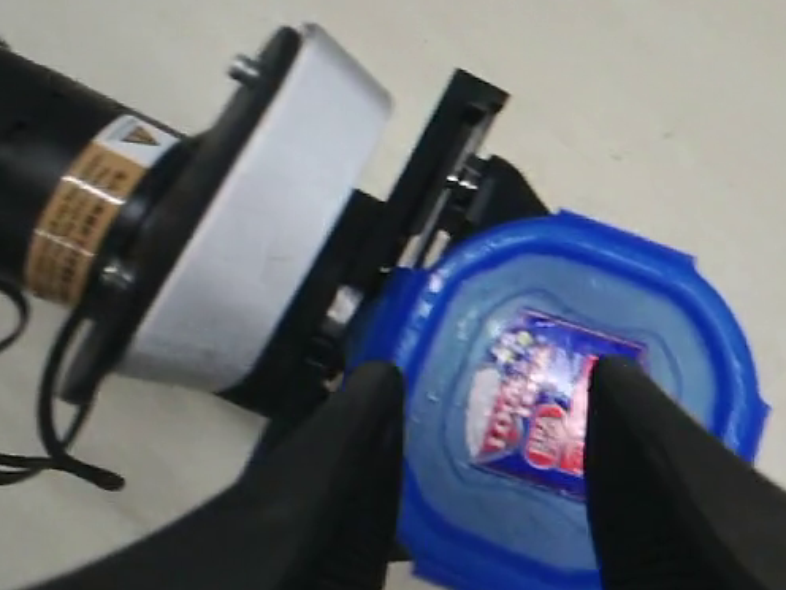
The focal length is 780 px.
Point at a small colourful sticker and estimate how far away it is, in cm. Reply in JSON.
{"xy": [526, 414], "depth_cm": 16.6}
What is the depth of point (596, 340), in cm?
17.0
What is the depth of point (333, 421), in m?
0.09
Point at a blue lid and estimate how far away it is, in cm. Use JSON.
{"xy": [495, 335], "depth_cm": 17.0}
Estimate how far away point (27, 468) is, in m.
0.33
